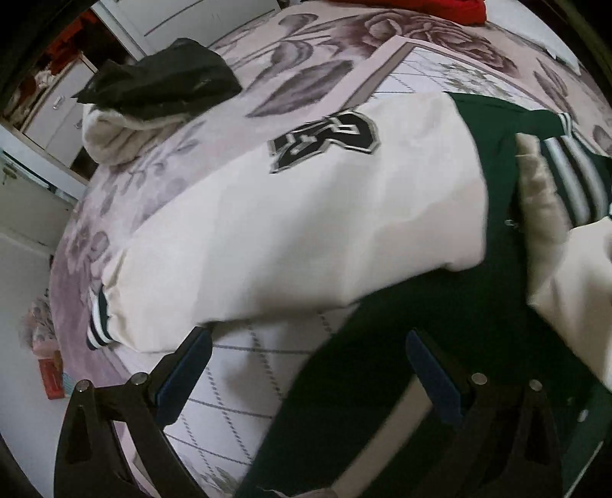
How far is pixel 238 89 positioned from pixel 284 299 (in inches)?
13.46

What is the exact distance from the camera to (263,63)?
1.015ft

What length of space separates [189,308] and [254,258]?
0.08m

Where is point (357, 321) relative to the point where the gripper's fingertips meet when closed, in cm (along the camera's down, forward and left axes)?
(0.8, 2.3, -3.5)

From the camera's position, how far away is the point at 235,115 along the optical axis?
10.46 inches

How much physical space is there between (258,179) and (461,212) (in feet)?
0.59

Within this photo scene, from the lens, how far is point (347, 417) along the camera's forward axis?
0.13 metres

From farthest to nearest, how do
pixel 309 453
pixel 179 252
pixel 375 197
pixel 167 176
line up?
pixel 167 176
pixel 179 252
pixel 375 197
pixel 309 453

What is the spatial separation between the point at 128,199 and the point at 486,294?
1.503 ft

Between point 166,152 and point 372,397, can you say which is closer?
point 372,397

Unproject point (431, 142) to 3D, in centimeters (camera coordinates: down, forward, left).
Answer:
(-11.2, 18.1, -11.9)

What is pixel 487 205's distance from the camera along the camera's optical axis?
15.1 cm

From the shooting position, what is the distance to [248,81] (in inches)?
11.61

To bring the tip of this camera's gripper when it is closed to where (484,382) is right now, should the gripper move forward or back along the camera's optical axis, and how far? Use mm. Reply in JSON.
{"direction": "back", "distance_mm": 71}

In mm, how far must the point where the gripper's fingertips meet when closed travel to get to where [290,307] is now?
39

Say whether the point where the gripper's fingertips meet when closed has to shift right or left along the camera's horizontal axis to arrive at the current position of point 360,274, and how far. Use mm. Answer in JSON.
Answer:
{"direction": "right", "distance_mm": 38}

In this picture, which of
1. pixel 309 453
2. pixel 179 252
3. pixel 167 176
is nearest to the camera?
pixel 309 453

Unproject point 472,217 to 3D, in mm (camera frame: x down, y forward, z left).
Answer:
(-34, 153, -135)

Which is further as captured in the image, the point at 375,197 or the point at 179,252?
the point at 179,252

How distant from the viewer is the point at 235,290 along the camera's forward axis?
18.0cm

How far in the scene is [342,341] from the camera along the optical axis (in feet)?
0.50

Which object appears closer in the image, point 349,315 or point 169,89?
point 349,315

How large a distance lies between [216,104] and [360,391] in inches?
16.34

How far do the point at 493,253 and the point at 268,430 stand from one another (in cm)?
22.0

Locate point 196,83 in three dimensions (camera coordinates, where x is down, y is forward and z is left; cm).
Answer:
(-28.3, 26.4, 17.9)

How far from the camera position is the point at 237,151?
23.8cm

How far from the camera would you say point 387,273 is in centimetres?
15.9
